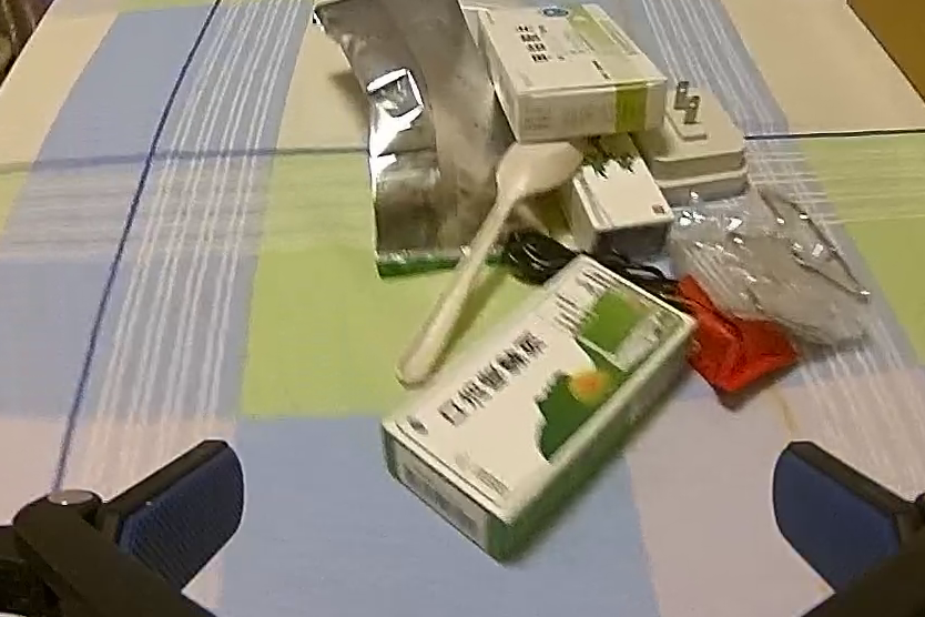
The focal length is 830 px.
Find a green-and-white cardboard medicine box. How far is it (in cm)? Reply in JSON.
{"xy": [537, 403], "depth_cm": 27.9}
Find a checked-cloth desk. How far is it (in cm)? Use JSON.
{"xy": [125, 253], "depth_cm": 36.6}
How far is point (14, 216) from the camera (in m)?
0.38
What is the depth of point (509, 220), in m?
0.36
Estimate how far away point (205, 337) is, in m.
0.33
